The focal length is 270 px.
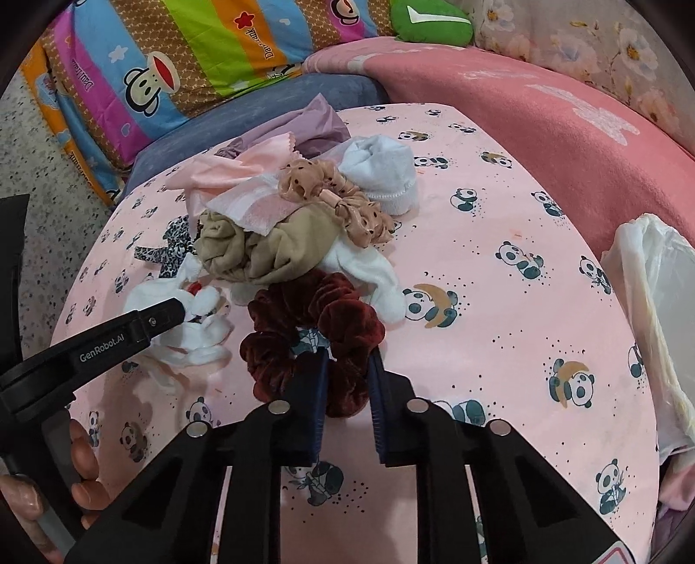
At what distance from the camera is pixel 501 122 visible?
1.058 feet

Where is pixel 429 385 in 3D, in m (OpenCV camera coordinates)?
(0.040, 0.046, 0.124)

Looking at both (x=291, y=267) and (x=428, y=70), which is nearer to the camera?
(x=291, y=267)

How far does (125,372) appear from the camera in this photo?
15.7cm

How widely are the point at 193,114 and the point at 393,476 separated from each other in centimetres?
101.0

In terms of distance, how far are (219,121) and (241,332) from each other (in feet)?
2.077

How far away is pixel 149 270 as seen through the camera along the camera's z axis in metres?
0.217

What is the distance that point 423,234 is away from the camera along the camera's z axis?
0.179m

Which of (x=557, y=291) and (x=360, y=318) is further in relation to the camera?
(x=557, y=291)

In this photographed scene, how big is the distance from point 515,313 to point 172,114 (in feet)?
3.243

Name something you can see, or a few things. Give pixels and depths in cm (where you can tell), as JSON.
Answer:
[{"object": "striped cartoon-monkey pillow", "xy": [173, 65]}, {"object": "pink blanket", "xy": [542, 113], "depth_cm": 24.7}, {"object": "green pillow", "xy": [428, 24]}]

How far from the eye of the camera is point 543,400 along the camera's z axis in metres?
0.105

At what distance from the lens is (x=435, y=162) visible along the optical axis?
0.230 m

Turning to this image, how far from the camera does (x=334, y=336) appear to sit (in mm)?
114

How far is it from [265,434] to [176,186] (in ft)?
0.629

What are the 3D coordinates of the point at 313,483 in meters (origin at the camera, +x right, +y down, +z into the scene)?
(-0.017, 0.093, 0.106)

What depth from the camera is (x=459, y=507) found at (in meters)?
0.041

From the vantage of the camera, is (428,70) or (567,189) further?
(428,70)
